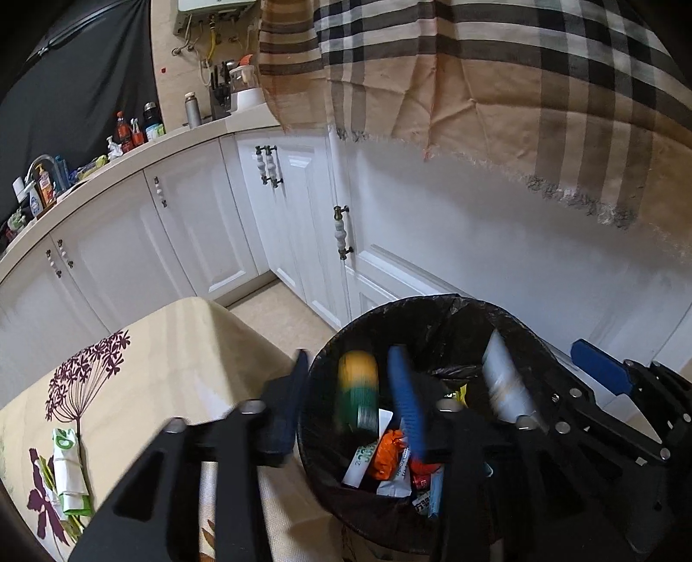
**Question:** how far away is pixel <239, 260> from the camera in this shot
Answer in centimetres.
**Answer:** approx. 106.4 centimetres

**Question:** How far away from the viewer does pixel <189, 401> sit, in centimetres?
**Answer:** approx. 14.7 centimetres

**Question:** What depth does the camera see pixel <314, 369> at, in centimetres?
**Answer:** approx. 25.0 centimetres

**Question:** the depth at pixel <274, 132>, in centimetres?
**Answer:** approx. 55.7 centimetres

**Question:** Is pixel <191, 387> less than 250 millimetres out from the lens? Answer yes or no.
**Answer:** yes

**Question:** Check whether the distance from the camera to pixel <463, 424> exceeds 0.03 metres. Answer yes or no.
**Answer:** yes

